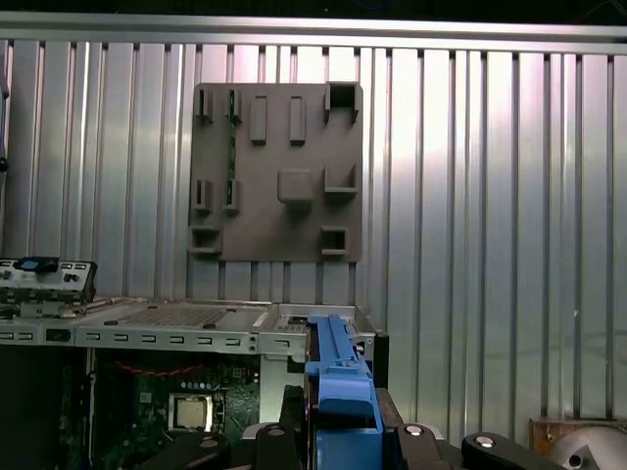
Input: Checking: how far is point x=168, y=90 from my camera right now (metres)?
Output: 0.480m.
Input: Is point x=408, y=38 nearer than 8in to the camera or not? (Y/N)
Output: N.
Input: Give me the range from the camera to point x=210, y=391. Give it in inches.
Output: 17.7in.
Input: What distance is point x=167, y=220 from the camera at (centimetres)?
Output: 47.5cm.
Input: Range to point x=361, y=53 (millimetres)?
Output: 481mm.
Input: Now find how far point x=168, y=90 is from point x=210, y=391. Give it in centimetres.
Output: 36.9cm.
